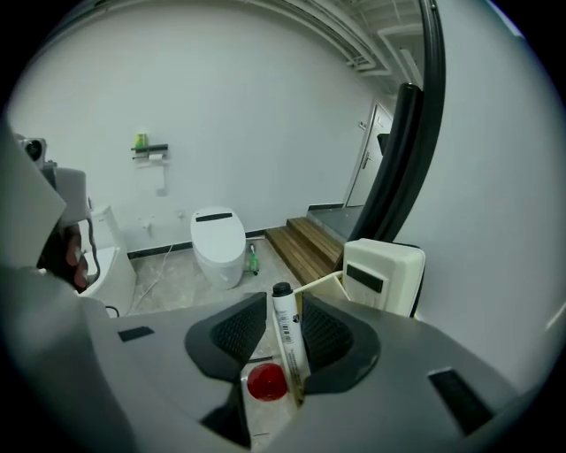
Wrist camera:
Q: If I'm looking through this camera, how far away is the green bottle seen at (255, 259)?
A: Estimated at 127 centimetres.
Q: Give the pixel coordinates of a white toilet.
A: (219, 244)
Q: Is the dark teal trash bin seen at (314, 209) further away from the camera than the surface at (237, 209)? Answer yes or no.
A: I can't find the dark teal trash bin in this picture.
